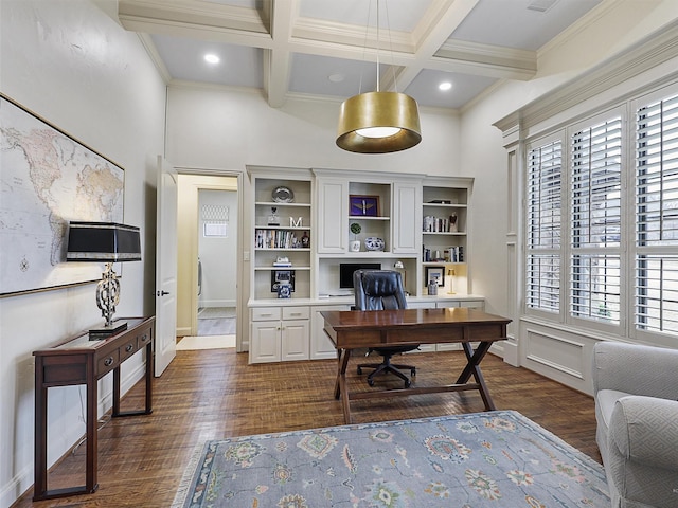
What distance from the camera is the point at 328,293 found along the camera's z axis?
4.73 metres

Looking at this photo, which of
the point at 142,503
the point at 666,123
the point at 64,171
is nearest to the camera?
the point at 142,503

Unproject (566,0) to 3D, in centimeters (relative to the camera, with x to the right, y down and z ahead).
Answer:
(188, -210, 290)

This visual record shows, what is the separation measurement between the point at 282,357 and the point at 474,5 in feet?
12.6

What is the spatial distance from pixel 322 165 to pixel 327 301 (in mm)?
1895

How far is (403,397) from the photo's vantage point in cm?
308

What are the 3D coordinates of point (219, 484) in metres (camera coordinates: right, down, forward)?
(-0.65, 1.26, 1.91)

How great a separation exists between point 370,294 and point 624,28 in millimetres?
3036

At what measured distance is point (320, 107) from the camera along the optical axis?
4836 millimetres

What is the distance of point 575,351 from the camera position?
329 centimetres

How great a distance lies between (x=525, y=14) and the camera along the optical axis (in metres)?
3.06

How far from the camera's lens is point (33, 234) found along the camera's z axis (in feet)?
6.06

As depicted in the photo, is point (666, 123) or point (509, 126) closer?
point (666, 123)

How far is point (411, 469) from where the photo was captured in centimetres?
204

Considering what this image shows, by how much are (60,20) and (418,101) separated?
4.09 m

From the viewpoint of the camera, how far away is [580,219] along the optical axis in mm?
3279

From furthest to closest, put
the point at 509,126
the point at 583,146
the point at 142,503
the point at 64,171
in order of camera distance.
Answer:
the point at 509,126, the point at 583,146, the point at 64,171, the point at 142,503

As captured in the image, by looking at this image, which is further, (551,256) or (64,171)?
(551,256)

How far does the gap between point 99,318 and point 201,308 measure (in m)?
5.41

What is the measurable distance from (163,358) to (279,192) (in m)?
2.37

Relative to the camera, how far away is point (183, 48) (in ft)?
12.2

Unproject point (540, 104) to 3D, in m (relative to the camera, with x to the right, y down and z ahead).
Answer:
(2.10, -1.56, 3.65)
